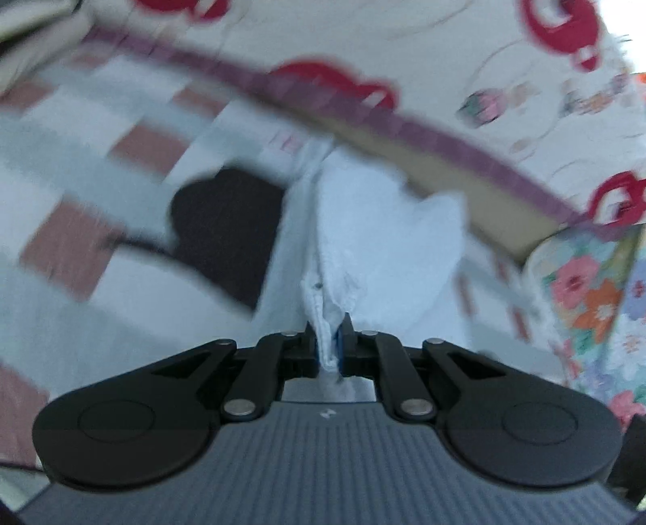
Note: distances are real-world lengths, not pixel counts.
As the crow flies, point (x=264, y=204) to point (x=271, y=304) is 10.8 cm.
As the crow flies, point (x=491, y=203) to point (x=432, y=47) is 32.5 cm.
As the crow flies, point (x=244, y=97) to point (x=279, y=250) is 28.3 cm.
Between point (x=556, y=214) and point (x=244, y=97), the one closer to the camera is point (x=244, y=97).
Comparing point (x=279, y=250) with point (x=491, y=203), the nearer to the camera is point (x=279, y=250).
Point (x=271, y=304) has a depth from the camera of 22.5 cm.
